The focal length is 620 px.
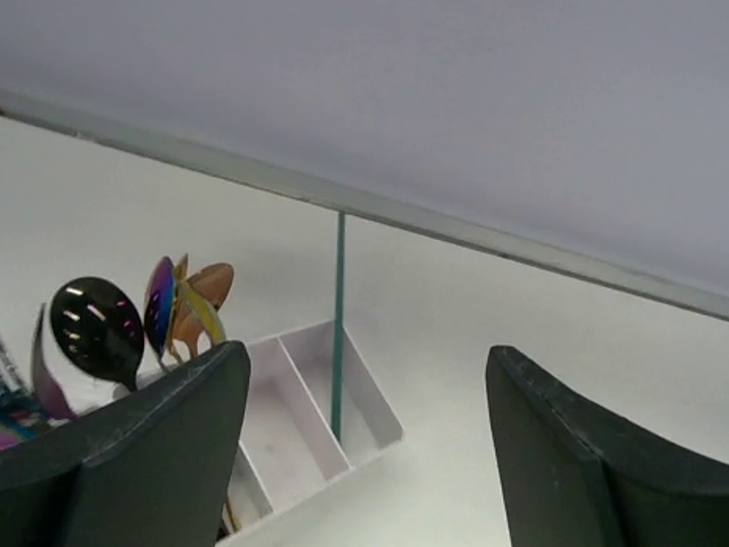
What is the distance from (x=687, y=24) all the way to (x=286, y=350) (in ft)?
1.022

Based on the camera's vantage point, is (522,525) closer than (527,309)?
Yes

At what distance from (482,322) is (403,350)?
0.074 metres

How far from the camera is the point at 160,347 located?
0.297 meters

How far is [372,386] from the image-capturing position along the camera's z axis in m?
0.394

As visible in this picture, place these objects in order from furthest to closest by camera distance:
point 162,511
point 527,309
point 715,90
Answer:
point 527,309
point 715,90
point 162,511

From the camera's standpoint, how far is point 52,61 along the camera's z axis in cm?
50.6

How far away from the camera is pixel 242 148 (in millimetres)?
546

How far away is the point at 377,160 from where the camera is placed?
1.717ft

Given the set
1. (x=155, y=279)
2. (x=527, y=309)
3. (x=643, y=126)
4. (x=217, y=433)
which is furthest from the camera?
(x=527, y=309)

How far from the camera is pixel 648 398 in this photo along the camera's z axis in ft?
1.663

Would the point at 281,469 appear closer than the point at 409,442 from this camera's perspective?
Yes

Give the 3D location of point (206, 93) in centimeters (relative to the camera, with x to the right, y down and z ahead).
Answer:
(-12.6, -14.4, 49.8)

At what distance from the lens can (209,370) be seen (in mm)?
121

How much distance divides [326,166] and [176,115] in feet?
0.440

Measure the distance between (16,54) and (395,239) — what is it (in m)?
0.344

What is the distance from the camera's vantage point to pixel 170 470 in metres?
0.096

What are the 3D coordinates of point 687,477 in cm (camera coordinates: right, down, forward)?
(3.6, 2.3, 6.6)

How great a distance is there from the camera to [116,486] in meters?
0.078

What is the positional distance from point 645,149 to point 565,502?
42.8 cm

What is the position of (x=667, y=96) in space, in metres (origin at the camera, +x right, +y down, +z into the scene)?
(0.202, -0.118, 0.402)

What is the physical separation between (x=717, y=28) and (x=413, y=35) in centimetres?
18.4
